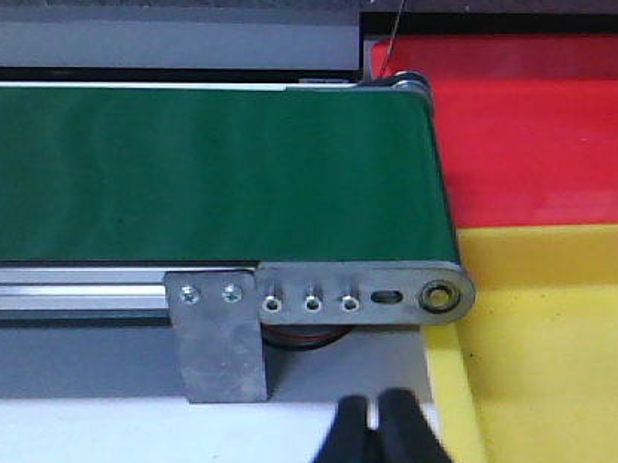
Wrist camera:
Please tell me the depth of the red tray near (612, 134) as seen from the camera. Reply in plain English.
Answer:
The z-distance from the camera to the red tray near (612, 134) is 19.1 inches.
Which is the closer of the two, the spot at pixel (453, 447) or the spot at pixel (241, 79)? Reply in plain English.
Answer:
In this photo, of the spot at pixel (453, 447) and the spot at pixel (241, 79), the one closer to the camera is the spot at pixel (453, 447).
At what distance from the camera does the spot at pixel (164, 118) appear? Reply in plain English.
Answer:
Seen from the camera, the spot at pixel (164, 118) lies at a depth of 14.5 inches.
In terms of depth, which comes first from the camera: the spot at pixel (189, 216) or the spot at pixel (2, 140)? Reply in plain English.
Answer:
Between the spot at pixel (189, 216) and the spot at pixel (2, 140), the lens is nearest to the spot at pixel (189, 216).
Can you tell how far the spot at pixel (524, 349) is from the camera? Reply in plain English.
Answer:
In camera coordinates, the spot at pixel (524, 349) has a depth of 12.6 inches.
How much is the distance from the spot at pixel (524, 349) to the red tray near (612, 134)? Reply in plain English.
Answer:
The spot at pixel (524, 349) and the red tray near (612, 134) sit about 9.0 inches from each other.
